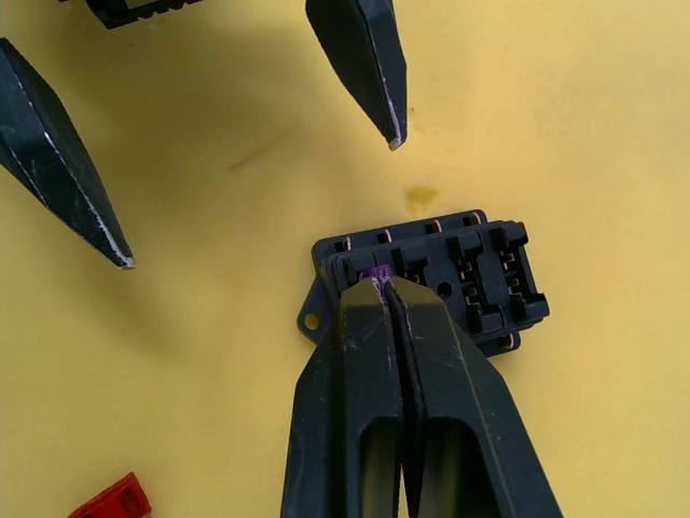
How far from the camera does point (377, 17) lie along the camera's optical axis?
10.3 centimetres

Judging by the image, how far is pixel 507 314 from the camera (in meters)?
0.140

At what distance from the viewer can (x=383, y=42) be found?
0.346 ft

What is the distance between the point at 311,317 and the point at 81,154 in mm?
81

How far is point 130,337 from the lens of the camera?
131 mm

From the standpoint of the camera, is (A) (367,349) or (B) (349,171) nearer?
(A) (367,349)

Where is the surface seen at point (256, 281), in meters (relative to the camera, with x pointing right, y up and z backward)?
(-0.030, -0.009, -0.143)

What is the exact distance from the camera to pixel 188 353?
5.27 inches

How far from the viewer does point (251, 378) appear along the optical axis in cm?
13.7

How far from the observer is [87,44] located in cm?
13.8

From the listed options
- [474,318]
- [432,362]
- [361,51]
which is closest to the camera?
[432,362]

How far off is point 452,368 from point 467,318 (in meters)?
0.079

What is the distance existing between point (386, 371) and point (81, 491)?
11.4 centimetres

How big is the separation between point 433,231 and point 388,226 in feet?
0.057

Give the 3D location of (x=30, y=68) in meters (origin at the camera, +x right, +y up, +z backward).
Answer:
(-0.073, 0.043, -0.098)

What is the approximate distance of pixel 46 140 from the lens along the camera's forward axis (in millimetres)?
88

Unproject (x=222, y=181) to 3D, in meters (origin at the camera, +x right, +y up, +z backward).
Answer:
(-0.042, 0.025, -0.147)

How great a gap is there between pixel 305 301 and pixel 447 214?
0.214 feet

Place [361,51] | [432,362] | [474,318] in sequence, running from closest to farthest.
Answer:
[432,362] < [361,51] < [474,318]

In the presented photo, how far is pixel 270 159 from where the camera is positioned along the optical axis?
0.152 meters

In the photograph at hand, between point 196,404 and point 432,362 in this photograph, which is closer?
point 432,362
